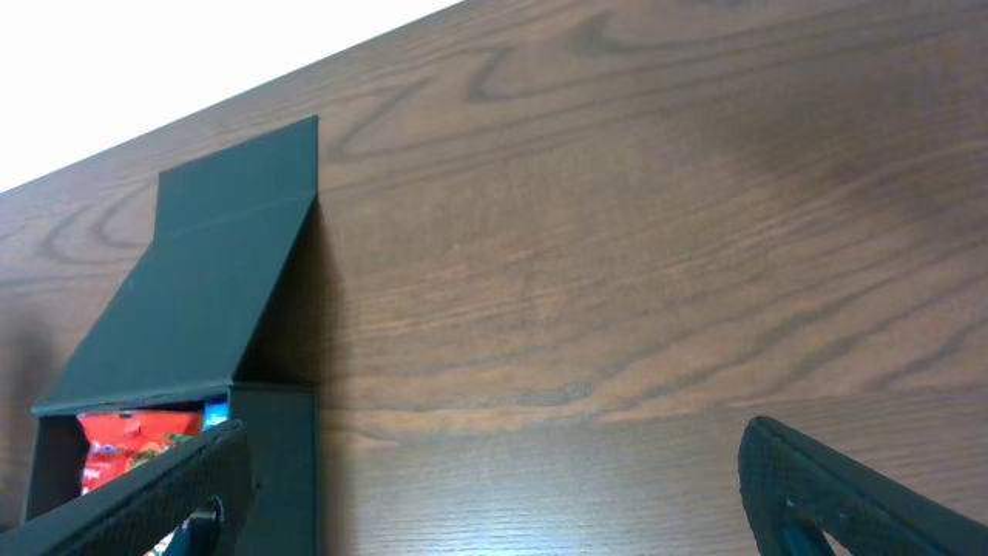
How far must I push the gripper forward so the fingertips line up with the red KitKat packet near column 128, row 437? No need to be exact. 22 centimeters.
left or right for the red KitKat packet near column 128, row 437 Left.
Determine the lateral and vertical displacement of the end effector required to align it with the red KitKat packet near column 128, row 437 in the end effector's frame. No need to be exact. Left 28 centimeters, down 20 centimeters.
